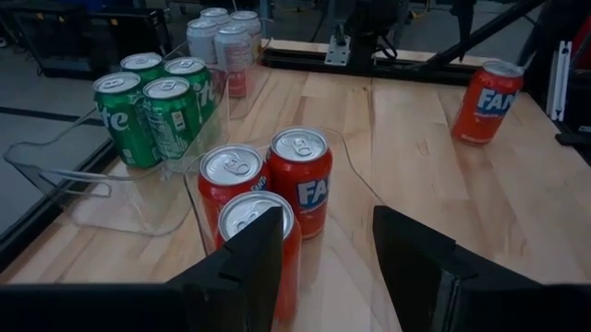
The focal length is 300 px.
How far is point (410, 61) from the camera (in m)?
0.704
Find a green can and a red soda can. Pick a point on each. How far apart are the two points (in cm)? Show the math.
Green can: at (117, 87), depth ≈ 36.5 cm
Red soda can: at (251, 203), depth ≈ 22.1 cm
Gap across the image ≈ 22.6 cm
Depth gap = 36.5 − 22.1 = 14.4 cm
Straight-line distance = √(gap across the image² + depth gap²) = √(22.6² + 14.4²) = 26.8 cm
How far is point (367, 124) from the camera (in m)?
0.541
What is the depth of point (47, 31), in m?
2.437
